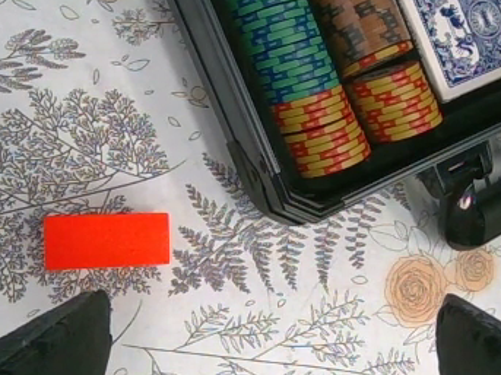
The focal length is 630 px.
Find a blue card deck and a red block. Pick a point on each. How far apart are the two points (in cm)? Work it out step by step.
Blue card deck: pixel (473, 5), depth ≈ 33.9 cm
Red block: pixel (91, 241), depth ≈ 27.7 cm
Difference across the image ≈ 22.7 cm
Depth difference = 33.9 - 27.7 = 6.2 cm
Total distance = √(difference across the image² + depth difference²) = √(22.7² + 6.2²) = 23.5 cm
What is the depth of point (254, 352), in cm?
31.7
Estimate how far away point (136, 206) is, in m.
0.300
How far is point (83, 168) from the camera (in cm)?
29.2
